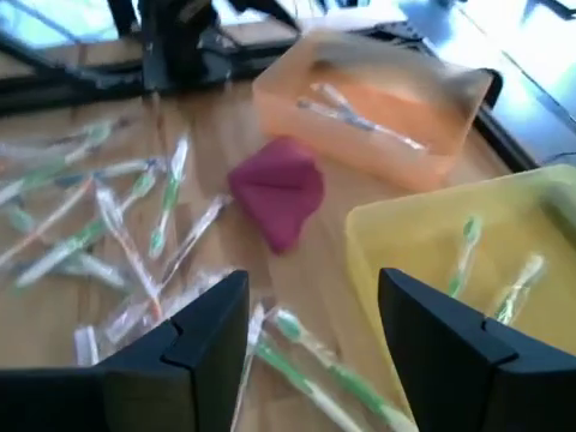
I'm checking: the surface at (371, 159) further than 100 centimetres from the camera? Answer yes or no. no
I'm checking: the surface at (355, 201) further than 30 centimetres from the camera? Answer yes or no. yes
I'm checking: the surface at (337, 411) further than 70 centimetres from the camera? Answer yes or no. no
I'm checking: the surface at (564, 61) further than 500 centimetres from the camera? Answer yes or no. no
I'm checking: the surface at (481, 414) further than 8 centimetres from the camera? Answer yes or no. no
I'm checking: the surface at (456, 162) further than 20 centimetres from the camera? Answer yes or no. yes
